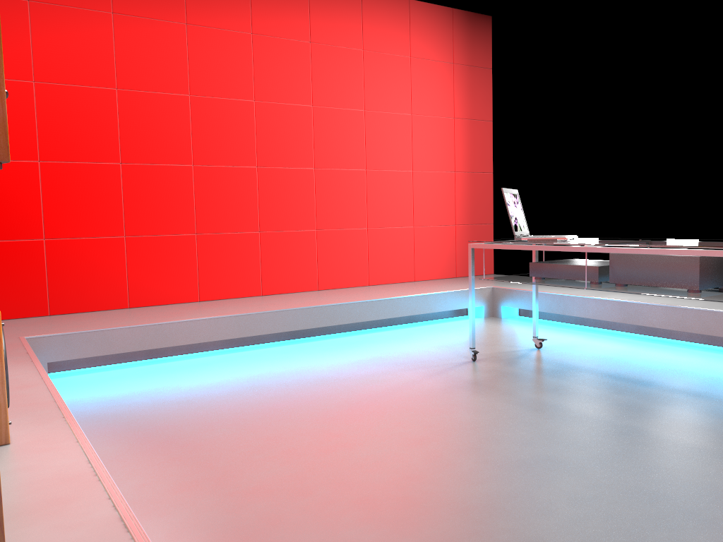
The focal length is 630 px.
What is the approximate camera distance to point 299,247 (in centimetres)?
505

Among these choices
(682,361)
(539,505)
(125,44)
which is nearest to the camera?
(539,505)

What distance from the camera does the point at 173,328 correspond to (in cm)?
373

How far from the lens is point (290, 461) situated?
7.10 feet

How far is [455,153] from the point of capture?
588 centimetres

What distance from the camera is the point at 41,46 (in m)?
3.98

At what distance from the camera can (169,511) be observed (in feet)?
5.94

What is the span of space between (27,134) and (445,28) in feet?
12.0

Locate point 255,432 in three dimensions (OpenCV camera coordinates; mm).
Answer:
(-415, 637, 2463)

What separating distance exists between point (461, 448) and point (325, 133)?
3439 millimetres

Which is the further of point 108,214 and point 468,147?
point 468,147

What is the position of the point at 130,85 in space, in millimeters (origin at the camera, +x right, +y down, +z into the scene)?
(-1582, -1273, 4285)

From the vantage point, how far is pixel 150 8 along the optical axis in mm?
4327

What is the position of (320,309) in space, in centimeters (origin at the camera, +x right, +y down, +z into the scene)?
(-28, 26, 427)

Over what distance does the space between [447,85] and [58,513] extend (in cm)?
523

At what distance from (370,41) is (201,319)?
9.47 feet

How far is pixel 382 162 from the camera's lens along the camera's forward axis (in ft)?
17.8

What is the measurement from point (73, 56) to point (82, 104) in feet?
1.01

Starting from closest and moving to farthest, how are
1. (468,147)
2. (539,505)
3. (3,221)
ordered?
(539,505), (3,221), (468,147)

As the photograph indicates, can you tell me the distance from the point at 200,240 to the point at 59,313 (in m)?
1.07

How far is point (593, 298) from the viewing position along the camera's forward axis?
14.2 feet

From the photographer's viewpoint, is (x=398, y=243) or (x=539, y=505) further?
(x=398, y=243)

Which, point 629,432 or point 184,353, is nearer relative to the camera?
point 629,432
